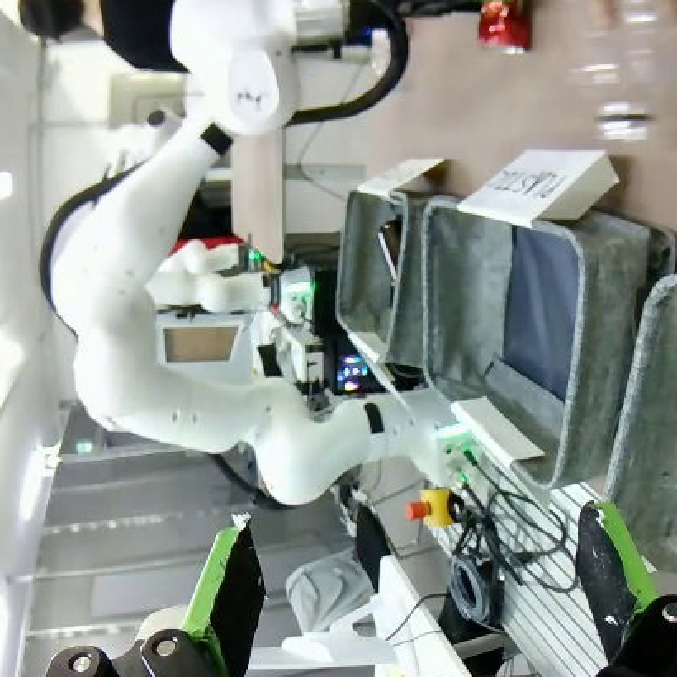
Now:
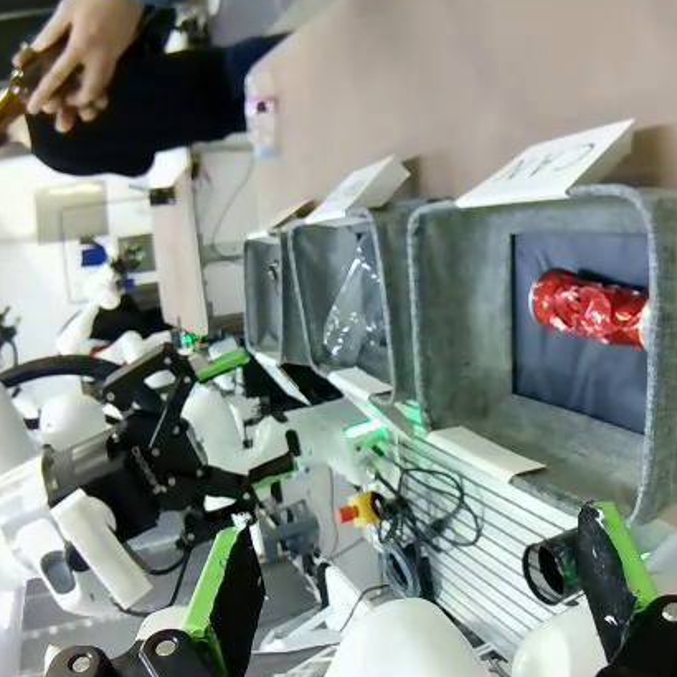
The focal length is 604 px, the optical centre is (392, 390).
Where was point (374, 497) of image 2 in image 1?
[452, 499]
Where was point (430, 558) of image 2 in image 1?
[506, 584]
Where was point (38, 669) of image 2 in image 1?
[55, 570]
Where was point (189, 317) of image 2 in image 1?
[263, 239]
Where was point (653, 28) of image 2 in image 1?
out of view
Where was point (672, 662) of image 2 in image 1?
on the gripper
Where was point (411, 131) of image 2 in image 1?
[626, 119]
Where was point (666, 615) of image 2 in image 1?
on the gripper
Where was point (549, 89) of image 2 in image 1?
out of view
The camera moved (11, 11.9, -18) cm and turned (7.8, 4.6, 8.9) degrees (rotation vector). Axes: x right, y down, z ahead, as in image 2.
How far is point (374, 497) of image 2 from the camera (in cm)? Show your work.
Same point in image 1: (452, 499)
Lens distortion: small
With the camera's turn undone = (452, 499) rotated by (-7.8, -4.6, -8.9) degrees = (428, 578)
Disparity in y = 578 − 497 = 81 px
Pixels from centre = 578 − 390 = 188 px
Depth = (focal length × move down − pixels from centre × move ahead) / disparity = (604 × 11.9 − 188 × (-18)) / 81 = (7187.6 − (-3384)) / 81 = 10571.6 / 81 = 130.5 cm
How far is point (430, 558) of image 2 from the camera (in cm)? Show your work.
Same point in image 1: (506, 584)
Lens distortion: too large to triangulate
Estimated depth ≈ 117.8 cm
